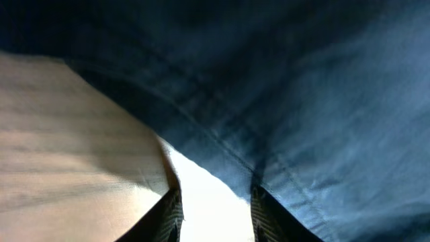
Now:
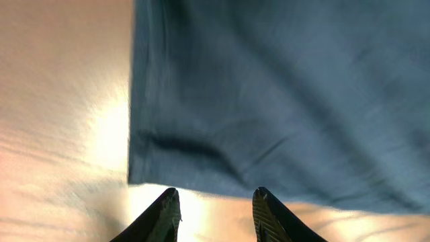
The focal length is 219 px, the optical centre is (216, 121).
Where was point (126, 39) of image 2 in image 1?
out of view
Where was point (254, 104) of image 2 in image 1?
out of view
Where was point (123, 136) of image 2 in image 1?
out of view
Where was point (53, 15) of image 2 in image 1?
out of view
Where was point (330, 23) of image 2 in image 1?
out of view
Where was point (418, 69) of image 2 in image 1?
out of view
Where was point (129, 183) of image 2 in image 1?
out of view
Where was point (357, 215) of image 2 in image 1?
out of view
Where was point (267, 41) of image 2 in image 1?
out of view
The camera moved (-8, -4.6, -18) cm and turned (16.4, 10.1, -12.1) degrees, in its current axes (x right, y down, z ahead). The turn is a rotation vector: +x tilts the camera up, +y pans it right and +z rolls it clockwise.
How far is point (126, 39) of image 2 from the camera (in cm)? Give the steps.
In image 1: out of view, so can't triangulate
Depth ≈ 17.1 cm
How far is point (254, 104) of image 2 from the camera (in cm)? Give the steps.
In image 1: out of view, so can't triangulate
Depth ≈ 21.3 cm
